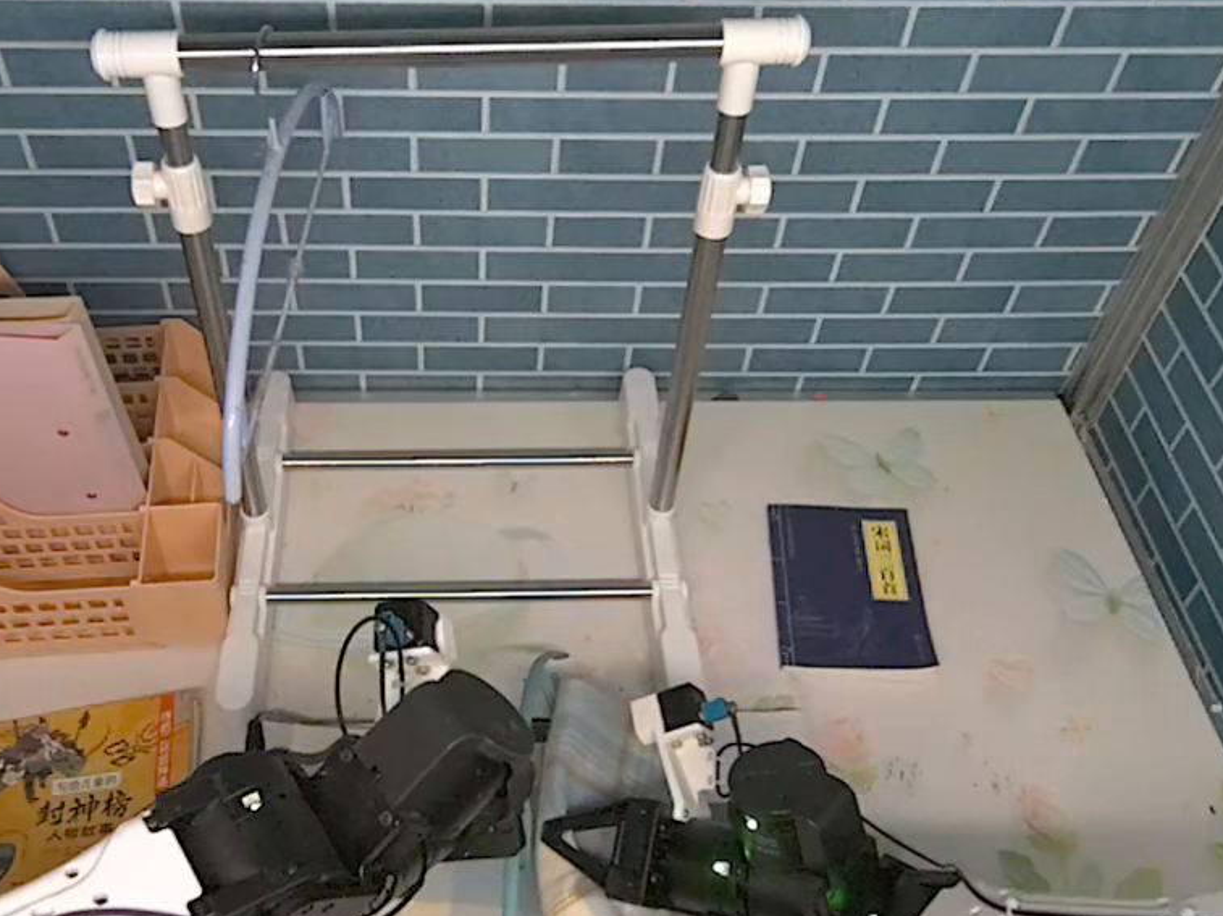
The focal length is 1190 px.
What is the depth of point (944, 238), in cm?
112.5
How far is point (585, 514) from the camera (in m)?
1.14
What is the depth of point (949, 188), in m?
1.07
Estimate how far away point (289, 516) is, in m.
1.14
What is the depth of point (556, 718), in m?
0.90
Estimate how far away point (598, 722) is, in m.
0.91
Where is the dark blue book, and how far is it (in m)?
(850, 584), 1.087 m
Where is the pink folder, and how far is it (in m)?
(20, 415), 0.917 m
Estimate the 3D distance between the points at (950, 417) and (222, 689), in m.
0.79
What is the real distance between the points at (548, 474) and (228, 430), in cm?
50.9
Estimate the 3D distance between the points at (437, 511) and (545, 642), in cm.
17.9
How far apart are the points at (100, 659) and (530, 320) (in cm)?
52.2
